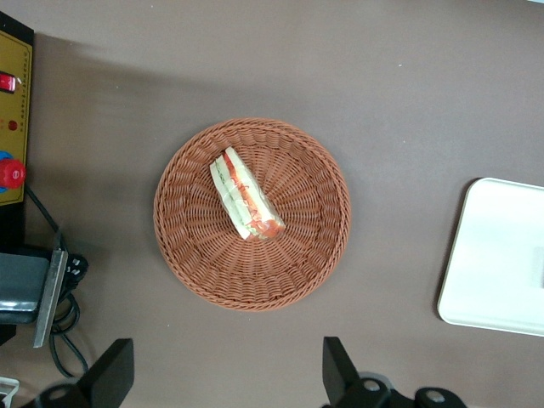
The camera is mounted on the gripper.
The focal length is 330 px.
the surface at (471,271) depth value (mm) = 578
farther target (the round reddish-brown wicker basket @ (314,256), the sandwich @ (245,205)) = round reddish-brown wicker basket
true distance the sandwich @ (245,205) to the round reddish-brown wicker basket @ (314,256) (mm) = 151
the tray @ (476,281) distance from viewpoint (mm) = 581
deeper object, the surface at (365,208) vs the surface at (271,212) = surface at (365,208)
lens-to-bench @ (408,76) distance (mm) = 532
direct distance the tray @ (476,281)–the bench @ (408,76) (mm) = 375
